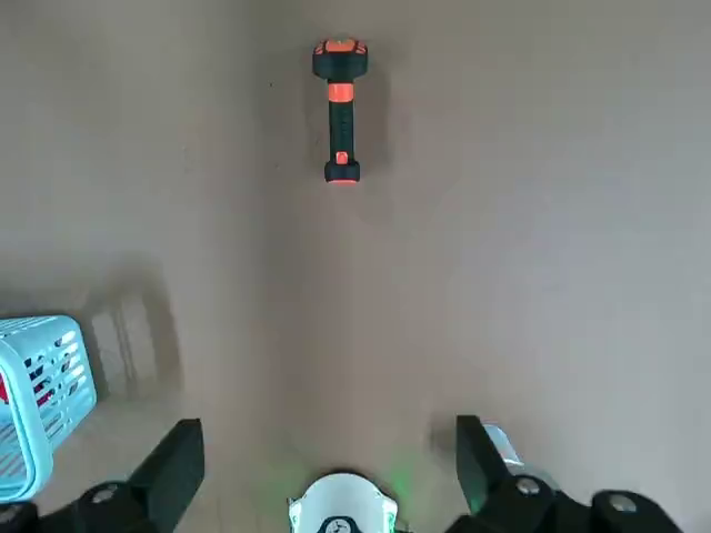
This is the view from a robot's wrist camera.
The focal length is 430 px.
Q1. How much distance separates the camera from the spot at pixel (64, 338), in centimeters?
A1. Close to 64.4 cm.

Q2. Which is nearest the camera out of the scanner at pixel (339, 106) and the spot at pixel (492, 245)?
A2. Looks like the scanner at pixel (339, 106).

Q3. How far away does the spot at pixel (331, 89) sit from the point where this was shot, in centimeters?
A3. 53.4 cm.

